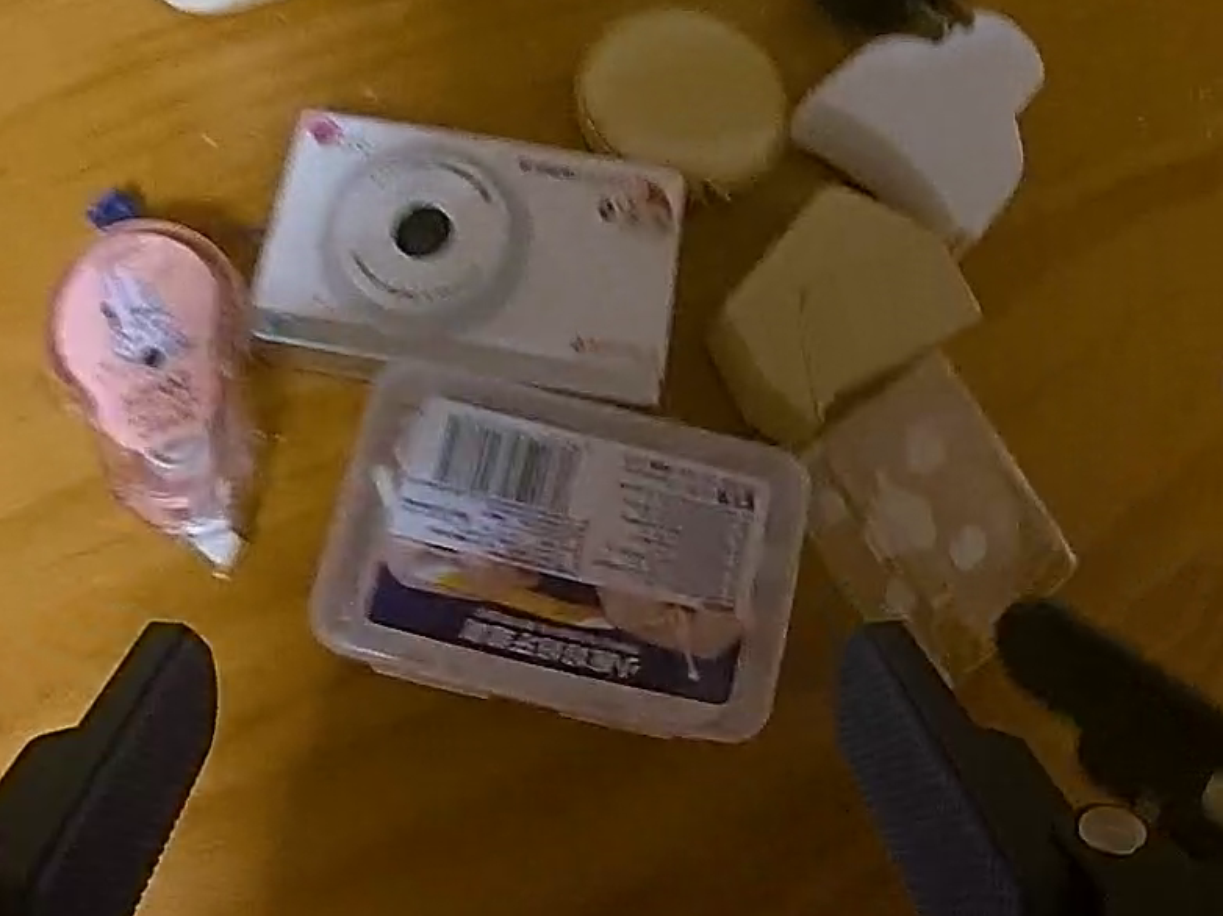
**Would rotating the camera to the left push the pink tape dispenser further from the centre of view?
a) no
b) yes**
a) no

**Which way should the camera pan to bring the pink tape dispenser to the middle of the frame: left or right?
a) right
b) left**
b) left

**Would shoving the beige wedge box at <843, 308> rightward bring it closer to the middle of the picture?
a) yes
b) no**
b) no

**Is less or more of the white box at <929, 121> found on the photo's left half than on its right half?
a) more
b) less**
b) less

